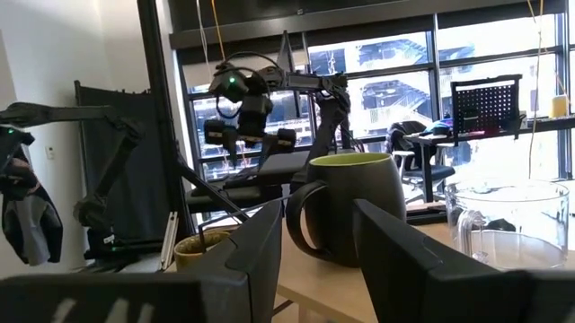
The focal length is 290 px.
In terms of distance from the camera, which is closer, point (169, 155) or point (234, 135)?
point (234, 135)

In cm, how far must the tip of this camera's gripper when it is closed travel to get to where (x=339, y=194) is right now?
15.5

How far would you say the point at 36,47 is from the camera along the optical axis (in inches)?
99.04

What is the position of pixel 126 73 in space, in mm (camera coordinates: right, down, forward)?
(-1902, -1006, 3281)

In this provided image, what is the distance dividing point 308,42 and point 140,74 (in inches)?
77.85

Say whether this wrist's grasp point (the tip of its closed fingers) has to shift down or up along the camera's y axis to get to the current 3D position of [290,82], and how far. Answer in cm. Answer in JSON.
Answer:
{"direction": "up", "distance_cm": 21.2}

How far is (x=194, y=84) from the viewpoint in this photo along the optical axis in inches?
139.52

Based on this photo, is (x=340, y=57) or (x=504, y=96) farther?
(x=340, y=57)

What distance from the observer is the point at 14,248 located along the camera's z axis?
2361 mm

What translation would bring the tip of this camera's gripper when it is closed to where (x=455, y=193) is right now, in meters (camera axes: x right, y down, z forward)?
(0.107, 0.005, 0.101)

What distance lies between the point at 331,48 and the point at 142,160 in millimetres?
2506

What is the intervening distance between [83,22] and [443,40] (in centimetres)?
399.9

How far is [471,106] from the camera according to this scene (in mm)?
2141

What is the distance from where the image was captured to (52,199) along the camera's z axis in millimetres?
2585

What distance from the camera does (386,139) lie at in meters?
3.560

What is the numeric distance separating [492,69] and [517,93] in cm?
167.0

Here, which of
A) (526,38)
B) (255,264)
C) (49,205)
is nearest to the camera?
(255,264)

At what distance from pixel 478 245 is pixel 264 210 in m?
0.161

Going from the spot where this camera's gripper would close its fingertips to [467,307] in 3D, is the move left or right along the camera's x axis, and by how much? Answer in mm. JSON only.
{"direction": "right", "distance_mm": 18}

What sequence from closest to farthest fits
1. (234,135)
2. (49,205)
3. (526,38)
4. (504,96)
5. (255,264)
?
(255,264), (234,135), (504,96), (49,205), (526,38)

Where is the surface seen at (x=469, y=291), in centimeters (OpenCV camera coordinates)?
(2.9, 2.1, 4.7)

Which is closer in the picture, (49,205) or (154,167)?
(49,205)

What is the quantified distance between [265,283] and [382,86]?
3.766 m

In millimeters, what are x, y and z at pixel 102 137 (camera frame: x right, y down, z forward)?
(-1863, -233, 2819)

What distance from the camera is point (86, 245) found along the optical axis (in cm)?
85.9

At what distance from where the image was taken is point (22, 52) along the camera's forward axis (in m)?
2.395

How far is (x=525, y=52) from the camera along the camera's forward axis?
341.7 centimetres
